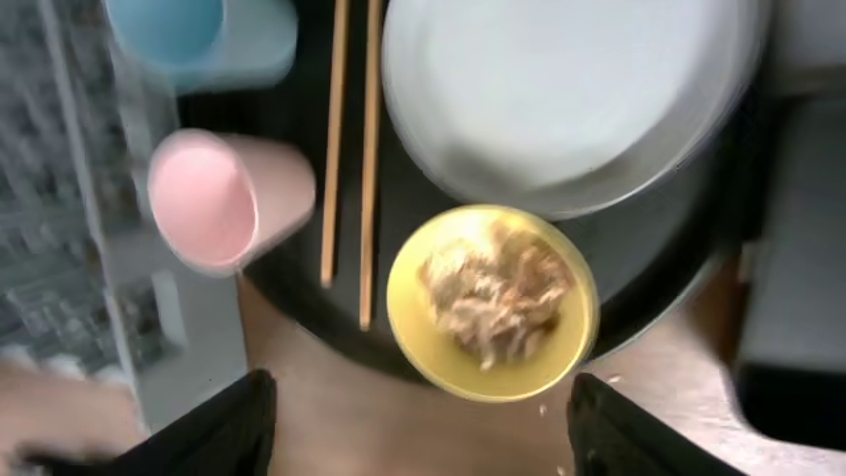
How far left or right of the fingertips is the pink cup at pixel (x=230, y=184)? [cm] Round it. left by 11cm
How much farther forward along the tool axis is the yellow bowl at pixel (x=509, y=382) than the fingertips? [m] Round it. 0.12m
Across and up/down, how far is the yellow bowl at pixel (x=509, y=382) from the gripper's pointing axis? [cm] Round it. right by 5cm, down by 11cm
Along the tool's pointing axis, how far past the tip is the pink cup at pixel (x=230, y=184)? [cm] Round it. 17cm
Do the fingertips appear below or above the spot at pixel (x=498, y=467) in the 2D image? above
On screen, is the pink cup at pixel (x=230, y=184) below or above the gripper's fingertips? above
